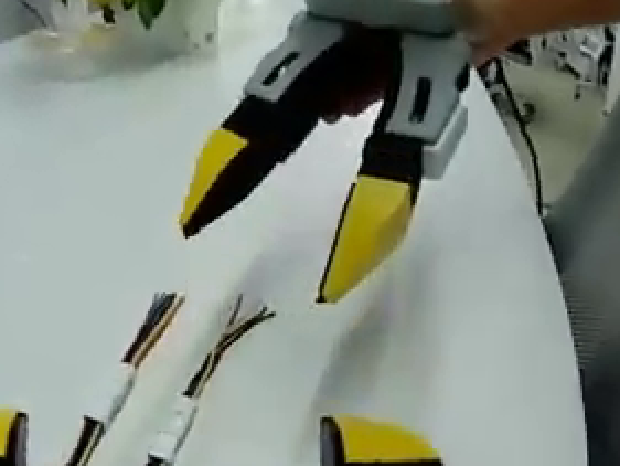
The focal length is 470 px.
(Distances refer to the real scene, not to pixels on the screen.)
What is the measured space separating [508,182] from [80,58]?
26.62 inches

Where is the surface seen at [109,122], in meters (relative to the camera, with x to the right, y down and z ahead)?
(-0.223, -0.125, 0.479)

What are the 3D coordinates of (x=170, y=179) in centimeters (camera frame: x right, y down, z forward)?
(-11.6, -4.4, 37.7)

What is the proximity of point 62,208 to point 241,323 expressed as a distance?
0.19m

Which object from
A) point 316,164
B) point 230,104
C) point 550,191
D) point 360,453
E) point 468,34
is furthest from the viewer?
point 550,191

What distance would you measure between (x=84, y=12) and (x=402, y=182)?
0.74 meters

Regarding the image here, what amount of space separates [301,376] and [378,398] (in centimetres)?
4.0

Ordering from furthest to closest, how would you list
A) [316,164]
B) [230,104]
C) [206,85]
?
[206,85] → [230,104] → [316,164]

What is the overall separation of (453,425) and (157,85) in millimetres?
571

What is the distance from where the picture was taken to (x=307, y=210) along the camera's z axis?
1.145 ft

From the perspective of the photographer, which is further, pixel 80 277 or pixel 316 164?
pixel 316 164

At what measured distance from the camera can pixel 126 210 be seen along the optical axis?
333 mm

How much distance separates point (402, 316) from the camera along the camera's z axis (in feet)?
0.86

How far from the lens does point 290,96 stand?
20.3 centimetres

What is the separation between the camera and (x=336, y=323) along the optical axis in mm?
256

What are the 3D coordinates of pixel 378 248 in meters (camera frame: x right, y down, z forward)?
(0.026, 0.006, 0.173)

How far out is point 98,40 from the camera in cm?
65.5

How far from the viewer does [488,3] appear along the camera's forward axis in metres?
0.23

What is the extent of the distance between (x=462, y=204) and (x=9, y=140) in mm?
470

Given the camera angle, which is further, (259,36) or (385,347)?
(259,36)

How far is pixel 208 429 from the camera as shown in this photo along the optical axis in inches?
7.56

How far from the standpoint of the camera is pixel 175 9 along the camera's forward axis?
2.194ft
